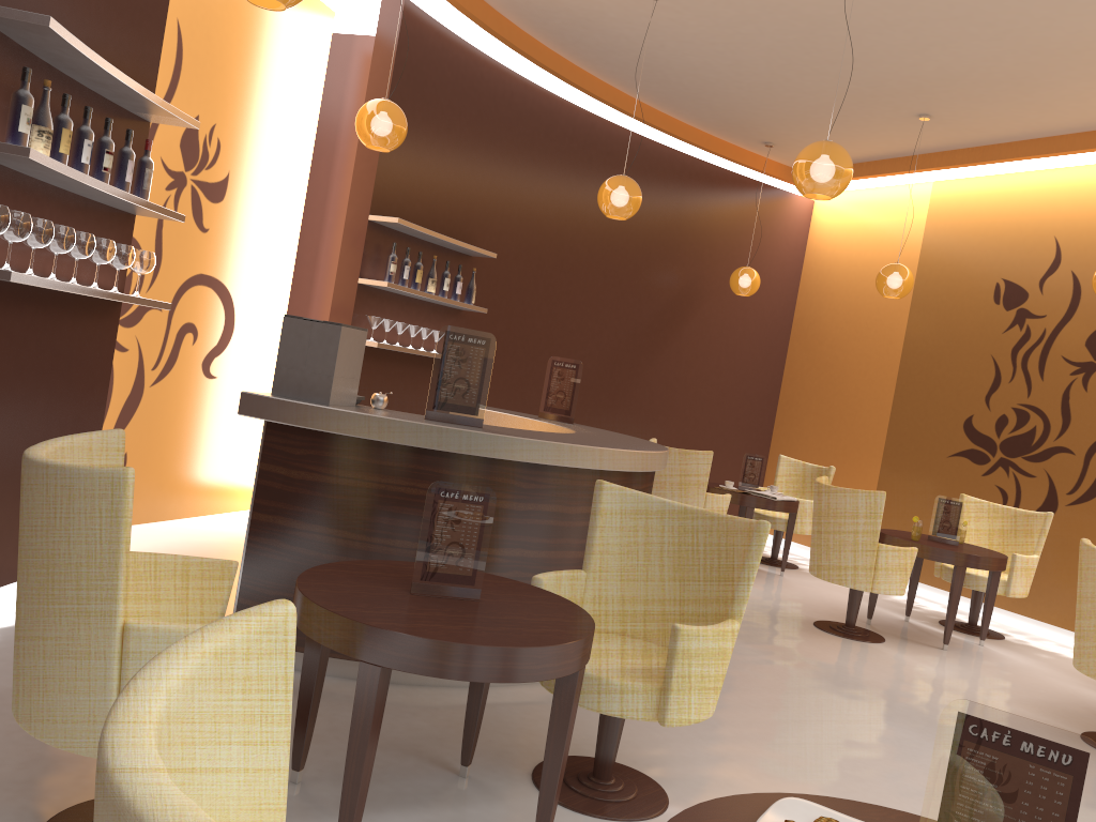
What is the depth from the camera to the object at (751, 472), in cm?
848.5
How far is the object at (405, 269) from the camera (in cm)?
687.5
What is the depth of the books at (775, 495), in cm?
822.2
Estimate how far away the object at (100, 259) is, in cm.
409.9
